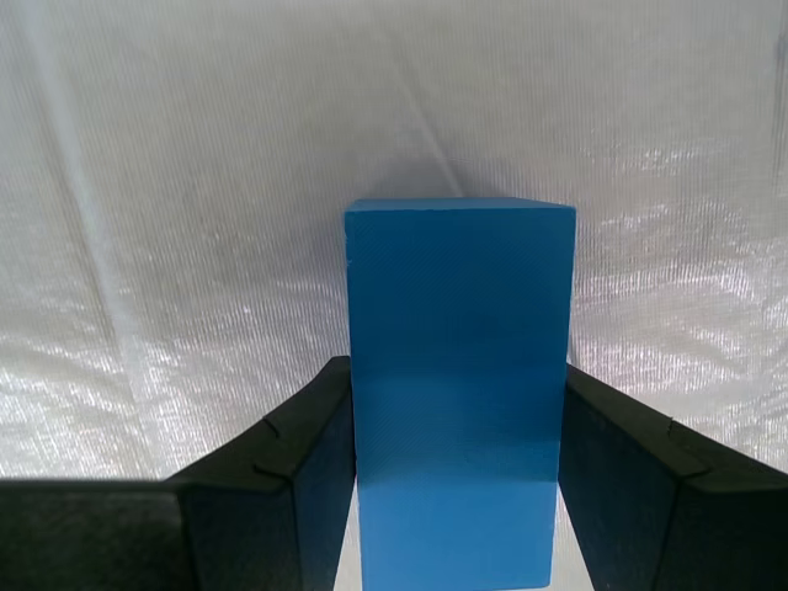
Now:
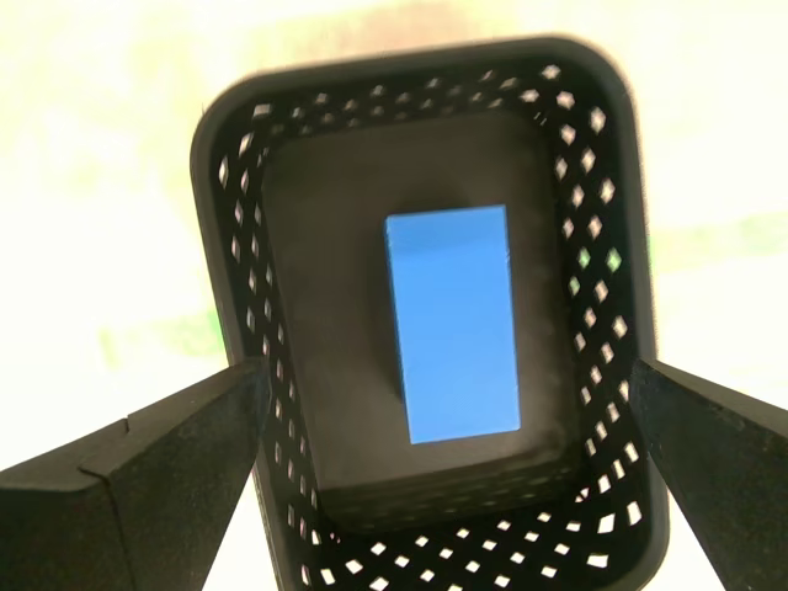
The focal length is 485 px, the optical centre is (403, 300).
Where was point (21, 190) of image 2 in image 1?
out of view
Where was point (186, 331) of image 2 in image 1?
out of view
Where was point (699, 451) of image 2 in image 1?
on the gripper
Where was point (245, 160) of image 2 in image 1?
out of view
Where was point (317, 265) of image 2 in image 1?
out of view
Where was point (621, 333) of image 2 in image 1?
out of view
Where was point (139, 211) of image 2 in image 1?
out of view
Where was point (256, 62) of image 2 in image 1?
out of view
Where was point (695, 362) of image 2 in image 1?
out of view
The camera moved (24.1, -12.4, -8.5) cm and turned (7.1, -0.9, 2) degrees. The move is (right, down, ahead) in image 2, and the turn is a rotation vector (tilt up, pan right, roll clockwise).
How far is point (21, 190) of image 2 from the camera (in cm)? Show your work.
In image 1: out of view, so can't triangulate
Depth by eye ≈ 19.3 cm
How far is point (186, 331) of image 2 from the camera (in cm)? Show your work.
In image 1: out of view, so can't triangulate
Depth by eye ≈ 20.6 cm
